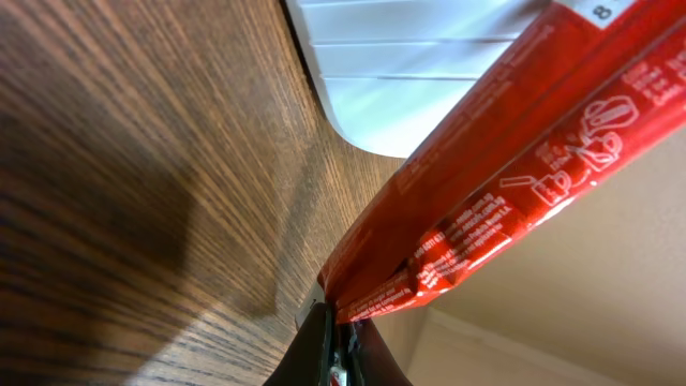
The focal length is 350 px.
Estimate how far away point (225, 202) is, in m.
0.078
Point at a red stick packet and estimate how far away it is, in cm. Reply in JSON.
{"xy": [575, 102], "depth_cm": 5.4}
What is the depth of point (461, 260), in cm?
6.8
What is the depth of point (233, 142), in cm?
7.5
